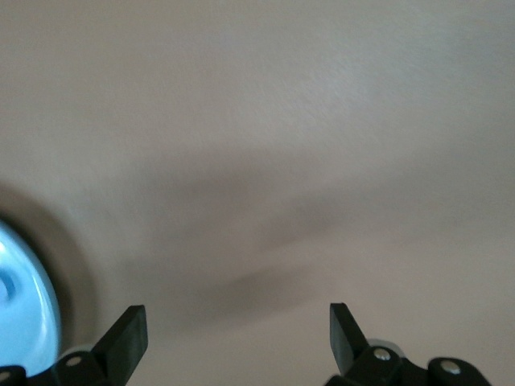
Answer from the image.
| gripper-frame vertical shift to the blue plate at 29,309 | down by 37 millimeters |
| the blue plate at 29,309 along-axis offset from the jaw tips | 71 millimeters |
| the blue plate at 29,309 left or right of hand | left |
